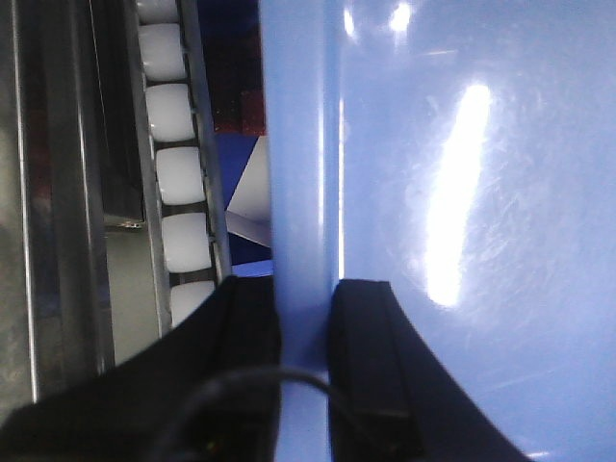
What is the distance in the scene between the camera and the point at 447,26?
0.153 meters

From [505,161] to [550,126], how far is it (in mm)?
18

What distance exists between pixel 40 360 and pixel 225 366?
19.3 cm

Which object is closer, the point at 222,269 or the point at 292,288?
the point at 292,288

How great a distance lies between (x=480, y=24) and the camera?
0.505 feet

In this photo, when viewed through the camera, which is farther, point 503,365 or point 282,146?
point 503,365

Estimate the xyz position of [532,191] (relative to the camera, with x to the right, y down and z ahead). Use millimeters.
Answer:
(80, -6, 162)

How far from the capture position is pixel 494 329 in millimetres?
172

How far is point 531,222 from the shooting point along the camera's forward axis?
0.164m

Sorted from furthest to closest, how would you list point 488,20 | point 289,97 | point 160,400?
point 488,20 → point 289,97 → point 160,400

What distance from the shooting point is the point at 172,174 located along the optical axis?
0.251 metres

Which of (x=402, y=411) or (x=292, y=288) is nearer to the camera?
(x=402, y=411)

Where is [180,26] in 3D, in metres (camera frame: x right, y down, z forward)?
(-0.062, -0.099, 0.259)

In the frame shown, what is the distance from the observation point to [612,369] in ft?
0.571

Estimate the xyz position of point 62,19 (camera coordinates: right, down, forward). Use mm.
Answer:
(-121, -99, 248)

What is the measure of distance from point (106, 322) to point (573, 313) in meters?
0.212

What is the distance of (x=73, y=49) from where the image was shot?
0.249m

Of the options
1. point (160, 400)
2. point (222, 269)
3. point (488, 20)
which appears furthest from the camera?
point (222, 269)

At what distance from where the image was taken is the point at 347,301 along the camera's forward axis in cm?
9.7

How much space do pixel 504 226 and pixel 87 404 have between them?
14.3 cm

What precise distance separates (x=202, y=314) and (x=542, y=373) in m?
0.146

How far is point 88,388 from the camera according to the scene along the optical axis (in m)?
0.065

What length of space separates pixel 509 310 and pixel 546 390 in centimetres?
3.8
